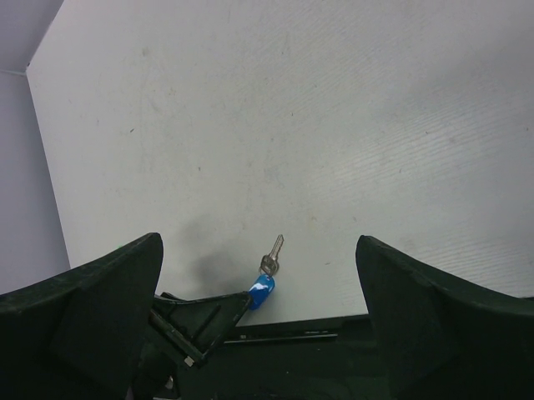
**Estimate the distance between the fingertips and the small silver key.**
24.8 cm.

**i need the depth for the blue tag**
38.6 cm.

